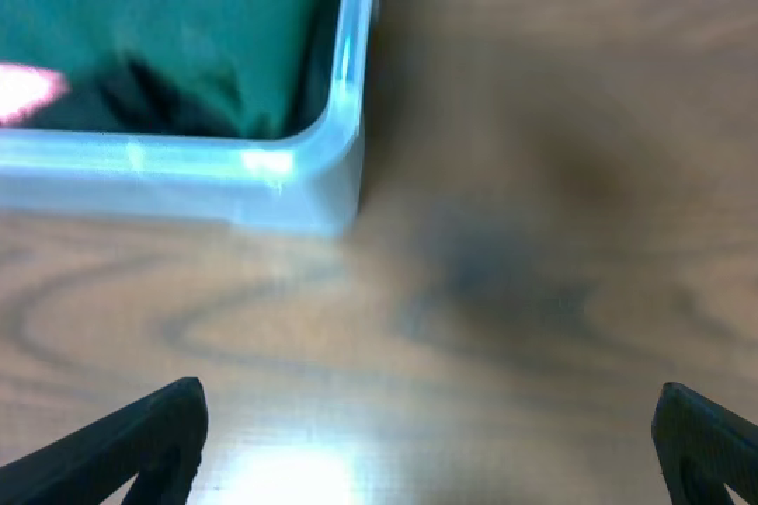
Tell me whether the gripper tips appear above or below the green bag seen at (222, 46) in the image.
In the image, the gripper tips are below the green bag seen at (222, 46).
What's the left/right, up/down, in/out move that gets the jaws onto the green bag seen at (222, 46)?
Relative to the gripper's fingertips, the green bag seen at (222, 46) is positioned 7.7 centimeters left, 7.0 centimeters up and 11.2 centimeters forward.
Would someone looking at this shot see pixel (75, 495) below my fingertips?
Yes.
